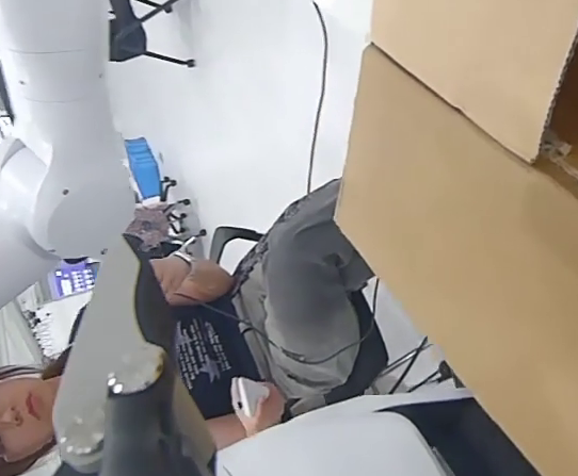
Let me know the depth of pixel column 343, row 388. (Unit: centimeters) -> Around 114cm.
What is the direct line distance between pixel column 243, row 96 and pixel column 343, row 388? (Unit: centimeters) -> Just about 204cm.
Need depth of pixel column 240, row 194 from the camera. (Unit: centimeters) -> Close to 325cm.
what depth is pixel column 42, row 165 at
(Unit: centimeters) -> Depth: 50cm.
I want the depth gap: how far behind pixel column 69, row 195 is pixel column 243, row 96? (Unit: centimeters) -> 229cm more distance.
Tell me the distance from the viewpoint to pixel column 300, row 82. (Unit: centimeters) -> Looks like 219cm.
distance from camera to pixel column 525, row 382? (Unit: centimeters) -> Its depth is about 20cm.
